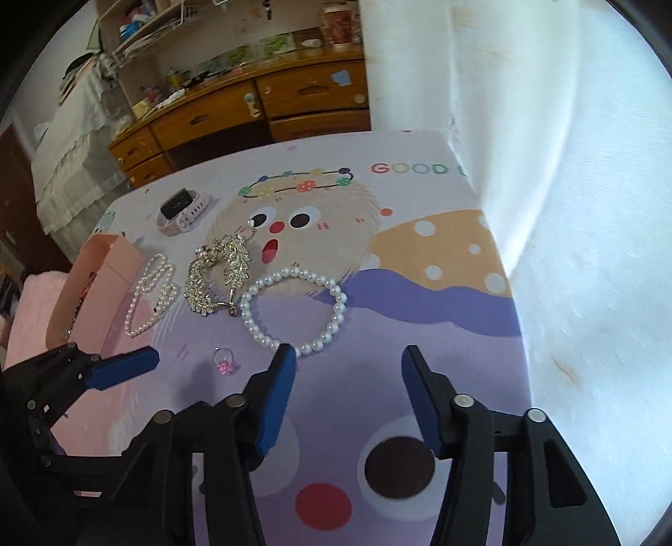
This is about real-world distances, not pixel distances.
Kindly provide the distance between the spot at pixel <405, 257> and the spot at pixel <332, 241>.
My estimate is 6.0 cm.
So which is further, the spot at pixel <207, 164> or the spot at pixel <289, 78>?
The spot at pixel <289, 78>.
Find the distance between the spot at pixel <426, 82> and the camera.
The camera is 27.3 cm from the spot at pixel <426, 82>.
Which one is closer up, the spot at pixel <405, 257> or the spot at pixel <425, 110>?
the spot at pixel <405, 257>
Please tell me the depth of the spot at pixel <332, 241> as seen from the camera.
Estimated at 20.9 cm.
